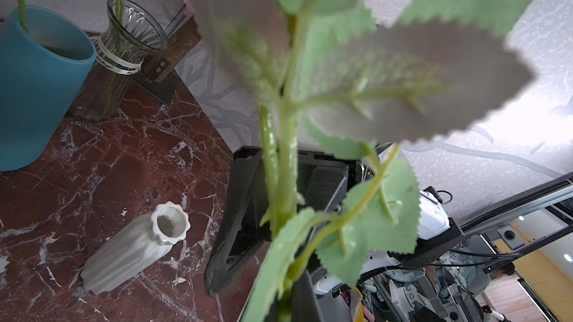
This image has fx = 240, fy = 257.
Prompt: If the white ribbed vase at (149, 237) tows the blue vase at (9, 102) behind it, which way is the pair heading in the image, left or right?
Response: Right

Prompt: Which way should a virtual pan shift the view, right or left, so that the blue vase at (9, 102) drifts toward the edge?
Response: Right

